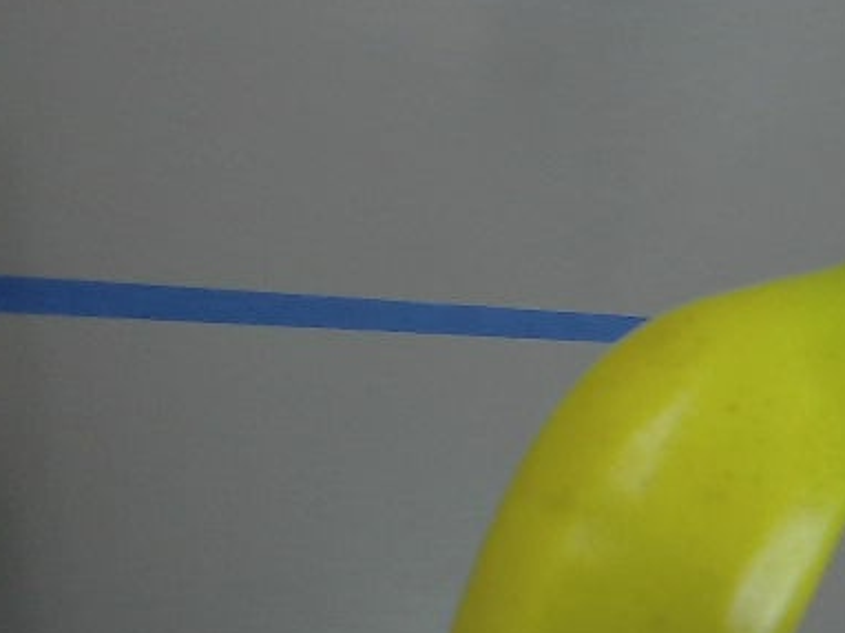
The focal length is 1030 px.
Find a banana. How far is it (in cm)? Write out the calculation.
Pixel: (677, 503)
Endpoints: (595, 366), (834, 548)
Apparent span = √((834 − 595)² + (548 − 366)²) = 300 px
Physical span ≈ 3.5 cm
Depth = focal length × physical span / apparent span = 1030 × 3.5 / 300 = 12.0 cm
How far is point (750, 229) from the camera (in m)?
0.394
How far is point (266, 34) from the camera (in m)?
0.307
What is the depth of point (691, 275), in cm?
38.0
